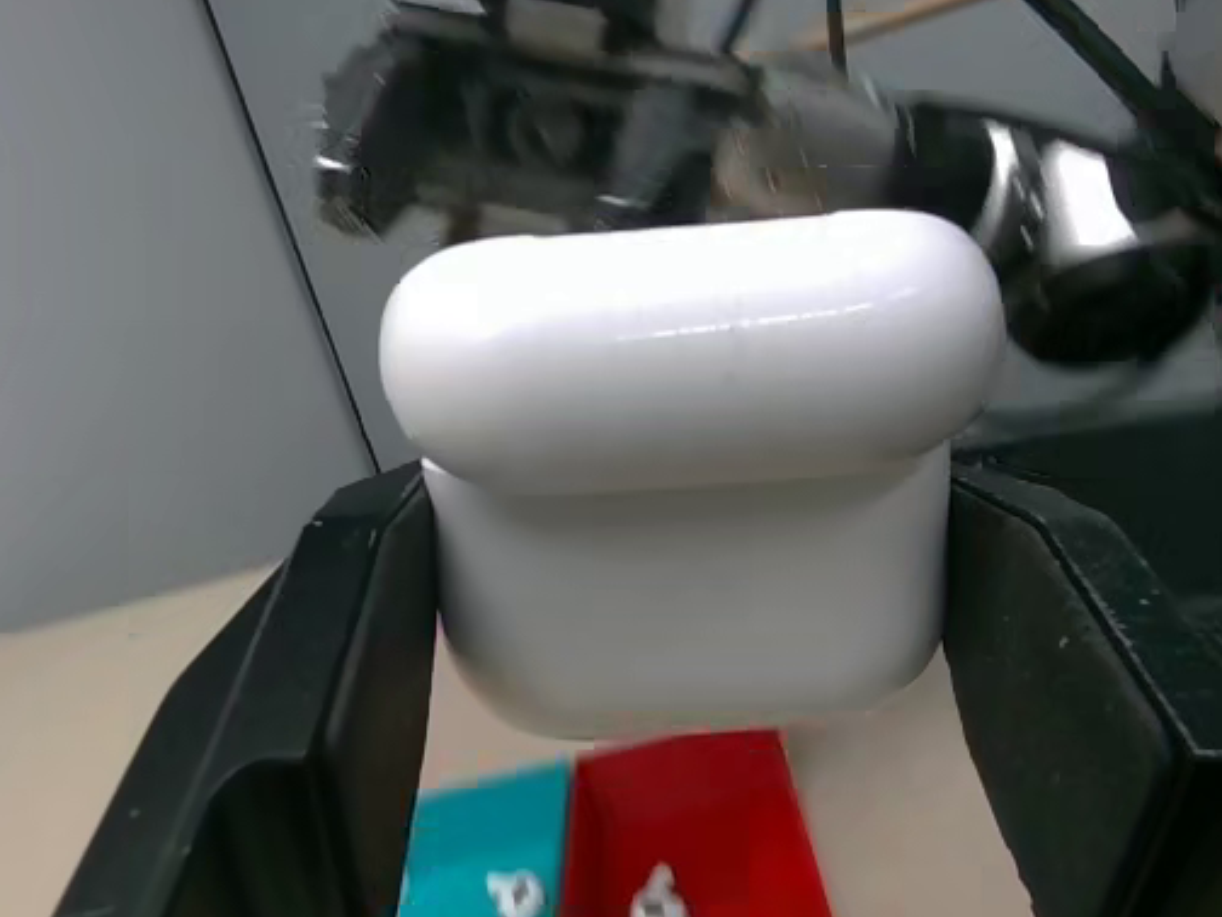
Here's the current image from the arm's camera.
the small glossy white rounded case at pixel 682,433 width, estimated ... 47 mm
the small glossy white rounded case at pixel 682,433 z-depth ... 77 mm
